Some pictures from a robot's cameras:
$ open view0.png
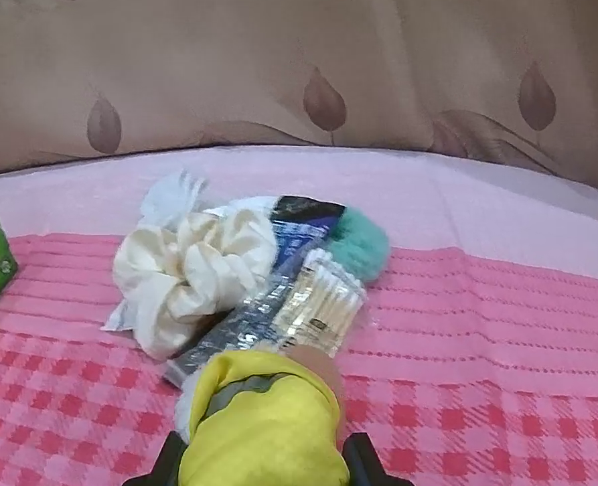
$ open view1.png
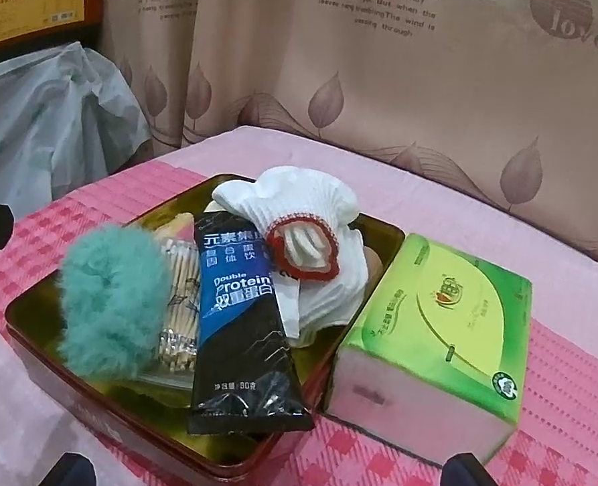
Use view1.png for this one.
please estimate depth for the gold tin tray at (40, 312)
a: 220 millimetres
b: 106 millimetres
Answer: a: 220 millimetres
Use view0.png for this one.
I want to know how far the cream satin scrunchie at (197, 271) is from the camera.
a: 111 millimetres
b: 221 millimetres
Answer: b: 221 millimetres
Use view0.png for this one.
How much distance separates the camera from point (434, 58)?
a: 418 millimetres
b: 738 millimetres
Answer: a: 418 millimetres
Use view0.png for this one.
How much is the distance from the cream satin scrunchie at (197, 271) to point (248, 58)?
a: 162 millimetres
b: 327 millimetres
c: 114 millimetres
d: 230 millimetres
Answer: b: 327 millimetres
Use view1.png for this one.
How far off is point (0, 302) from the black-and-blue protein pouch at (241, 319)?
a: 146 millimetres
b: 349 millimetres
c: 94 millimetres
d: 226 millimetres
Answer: d: 226 millimetres
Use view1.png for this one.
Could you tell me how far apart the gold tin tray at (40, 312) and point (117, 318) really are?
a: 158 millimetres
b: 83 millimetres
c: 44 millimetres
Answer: b: 83 millimetres
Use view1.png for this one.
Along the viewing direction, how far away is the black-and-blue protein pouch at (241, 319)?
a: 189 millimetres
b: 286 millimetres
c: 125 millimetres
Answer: a: 189 millimetres
